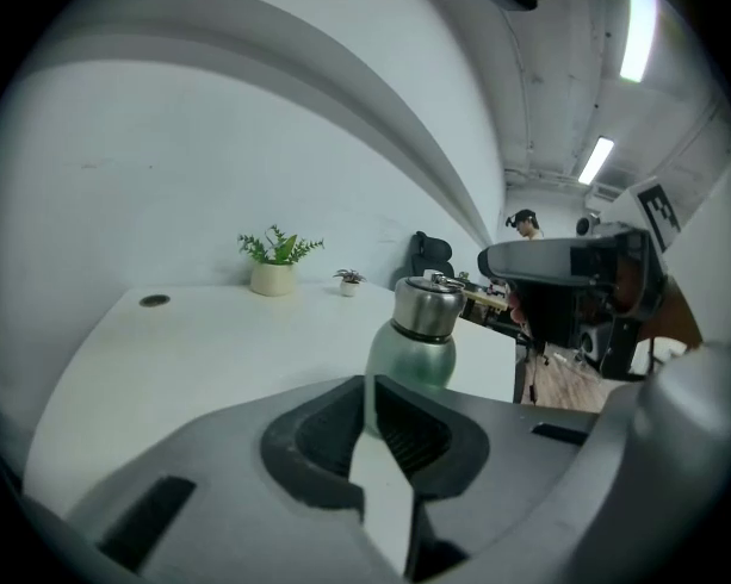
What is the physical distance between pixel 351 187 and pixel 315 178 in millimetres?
156

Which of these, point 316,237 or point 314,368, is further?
point 316,237

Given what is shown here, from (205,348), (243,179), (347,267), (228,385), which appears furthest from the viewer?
(347,267)

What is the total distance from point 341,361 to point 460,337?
289 mm

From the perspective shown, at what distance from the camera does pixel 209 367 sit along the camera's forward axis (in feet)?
0.529

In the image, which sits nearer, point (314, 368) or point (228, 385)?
point (228, 385)

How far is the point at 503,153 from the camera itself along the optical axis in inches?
83.52

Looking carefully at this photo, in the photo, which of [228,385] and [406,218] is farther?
[406,218]

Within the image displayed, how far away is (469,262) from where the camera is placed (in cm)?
228.4

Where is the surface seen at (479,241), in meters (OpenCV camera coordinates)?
(1.821, -0.803, 2.516)

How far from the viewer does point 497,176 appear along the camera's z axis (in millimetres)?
2024

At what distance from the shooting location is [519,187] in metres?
2.889

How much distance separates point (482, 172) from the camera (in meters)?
1.329

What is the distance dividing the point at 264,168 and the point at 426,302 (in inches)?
21.35

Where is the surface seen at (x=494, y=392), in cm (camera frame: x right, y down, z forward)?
(18.5, 14.6, 20.7)

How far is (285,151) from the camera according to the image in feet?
1.353

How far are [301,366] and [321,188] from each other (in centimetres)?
54.9

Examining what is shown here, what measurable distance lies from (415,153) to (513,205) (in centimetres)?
391.8

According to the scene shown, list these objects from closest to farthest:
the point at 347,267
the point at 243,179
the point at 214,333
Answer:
the point at 214,333, the point at 243,179, the point at 347,267

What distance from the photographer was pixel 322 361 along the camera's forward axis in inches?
9.08

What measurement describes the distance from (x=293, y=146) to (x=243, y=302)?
0.463 m

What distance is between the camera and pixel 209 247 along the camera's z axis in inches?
14.28

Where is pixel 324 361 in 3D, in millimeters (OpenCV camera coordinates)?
(-55, 94, 231)
